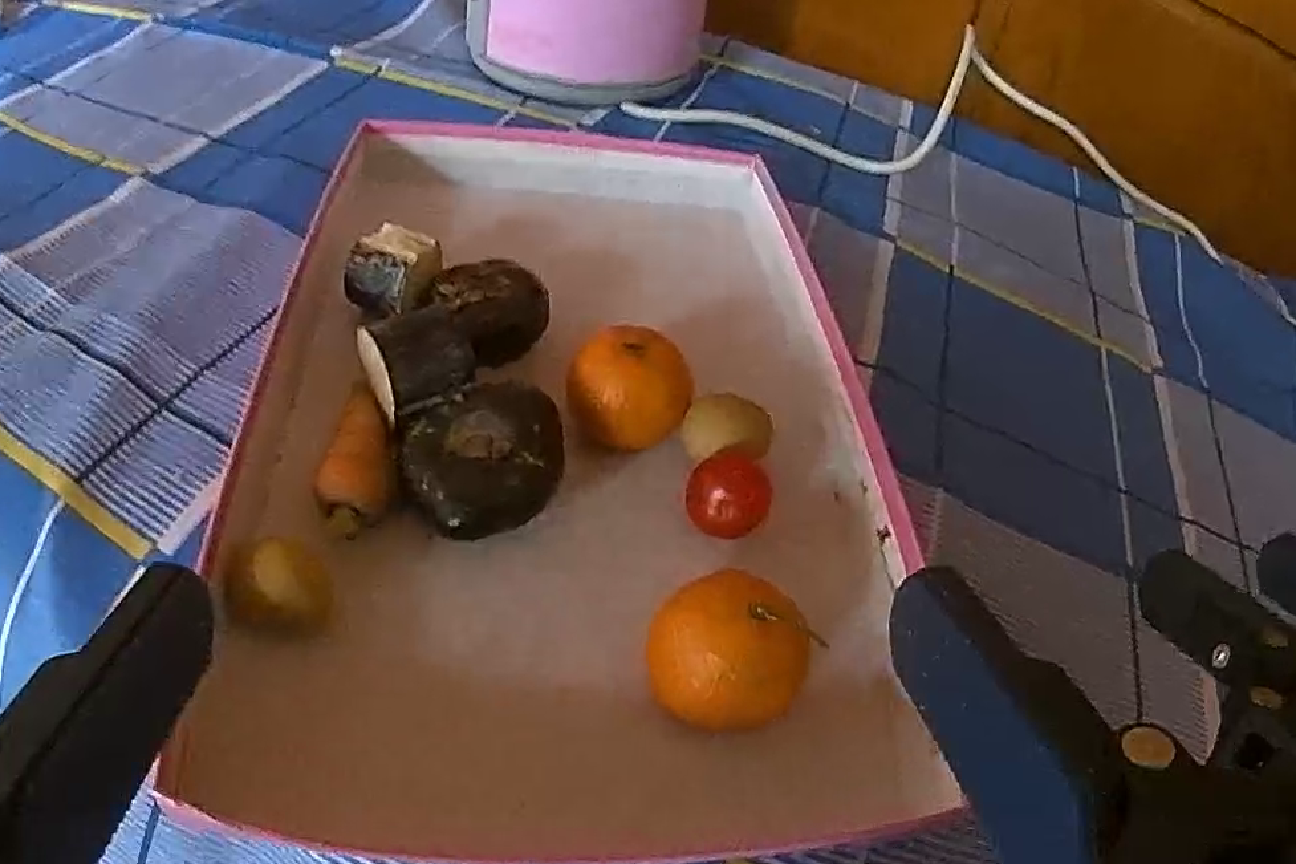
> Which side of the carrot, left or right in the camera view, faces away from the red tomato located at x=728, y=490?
left
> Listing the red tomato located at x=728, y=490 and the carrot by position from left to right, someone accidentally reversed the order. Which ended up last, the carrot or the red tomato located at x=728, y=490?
the carrot
